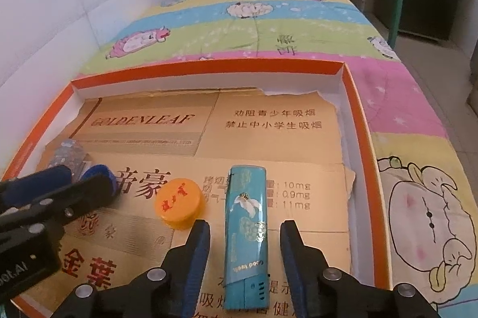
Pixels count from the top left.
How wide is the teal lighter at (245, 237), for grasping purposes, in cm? 2.2cm.
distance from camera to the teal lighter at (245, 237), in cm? 12.4cm.
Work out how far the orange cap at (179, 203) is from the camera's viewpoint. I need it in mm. 137mm.
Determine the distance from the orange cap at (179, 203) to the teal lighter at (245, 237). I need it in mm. 43mm.
